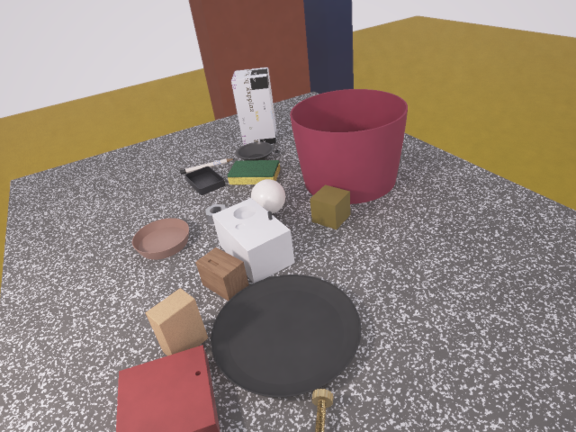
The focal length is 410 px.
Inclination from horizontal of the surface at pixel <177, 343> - 90 degrees
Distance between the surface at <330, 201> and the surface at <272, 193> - 11.2 cm
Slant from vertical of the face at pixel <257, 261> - 0 degrees
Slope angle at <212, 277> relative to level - 89 degrees
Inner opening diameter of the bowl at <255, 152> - 8.1 cm
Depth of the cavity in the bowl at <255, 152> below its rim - 2.0 cm
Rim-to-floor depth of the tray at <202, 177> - 1.4 cm
